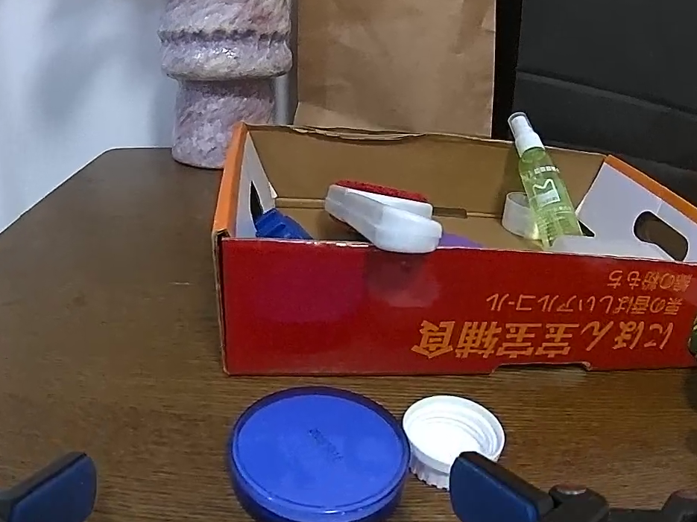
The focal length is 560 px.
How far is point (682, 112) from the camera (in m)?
0.440
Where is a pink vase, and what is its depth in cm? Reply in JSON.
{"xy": [225, 19], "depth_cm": 45.0}
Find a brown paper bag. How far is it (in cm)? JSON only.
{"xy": [395, 6], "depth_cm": 48.3}
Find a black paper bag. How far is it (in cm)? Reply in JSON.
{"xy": [610, 6], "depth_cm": 40.7}
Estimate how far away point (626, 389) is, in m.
0.253
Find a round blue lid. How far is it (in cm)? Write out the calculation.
Location: (316, 456)
Edge pixels: (230, 451), (408, 462)
Apparent span = √((408 - 230)² + (462 - 451)²) = 178 px
True span ≈ 6.6 cm
Depth = focal length × true span / apparent span = 560 × 6.6 / 178 = 20.8 cm
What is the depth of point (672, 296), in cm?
23.7
